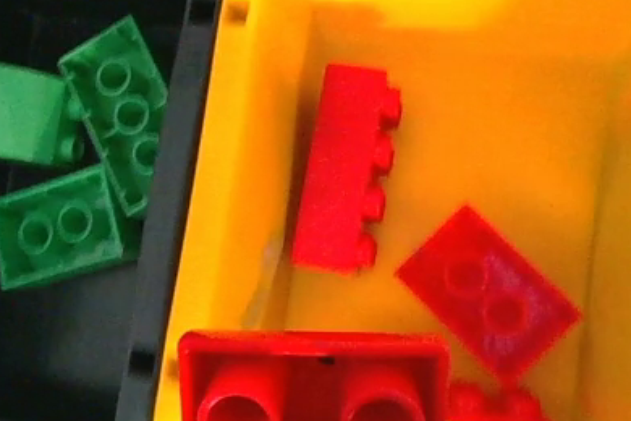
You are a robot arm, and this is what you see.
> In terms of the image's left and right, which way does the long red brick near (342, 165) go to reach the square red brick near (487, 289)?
right
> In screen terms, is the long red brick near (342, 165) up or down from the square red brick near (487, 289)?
up
